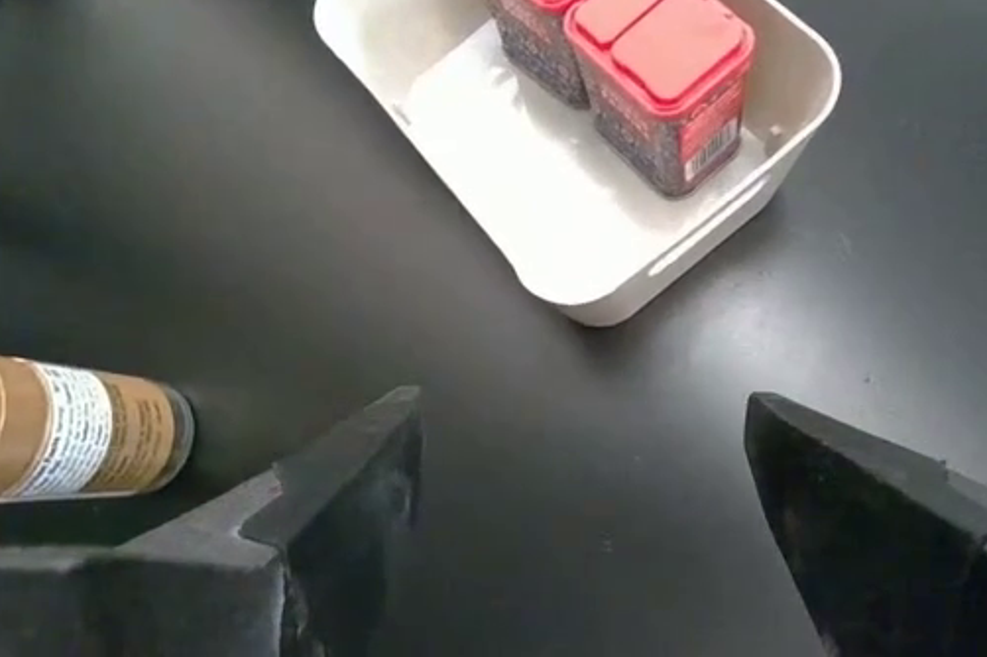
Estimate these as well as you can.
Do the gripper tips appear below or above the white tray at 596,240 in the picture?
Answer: below
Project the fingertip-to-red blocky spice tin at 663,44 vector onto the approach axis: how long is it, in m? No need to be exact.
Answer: 0.16
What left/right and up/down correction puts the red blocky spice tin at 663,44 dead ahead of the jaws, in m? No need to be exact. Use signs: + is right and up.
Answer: 0.04, 0.06
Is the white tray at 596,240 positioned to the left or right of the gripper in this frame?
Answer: right
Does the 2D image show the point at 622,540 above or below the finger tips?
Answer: below
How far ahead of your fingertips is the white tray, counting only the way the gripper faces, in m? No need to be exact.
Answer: 0.20
